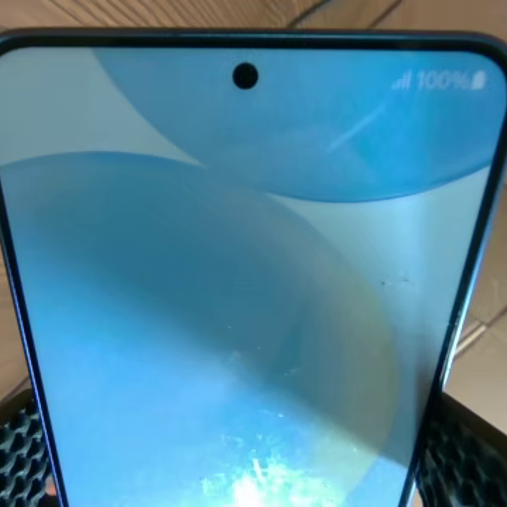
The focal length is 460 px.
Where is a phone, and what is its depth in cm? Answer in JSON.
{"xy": [244, 176], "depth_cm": 6.5}
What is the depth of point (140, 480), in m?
0.090
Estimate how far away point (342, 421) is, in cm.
8.3
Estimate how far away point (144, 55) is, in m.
0.059
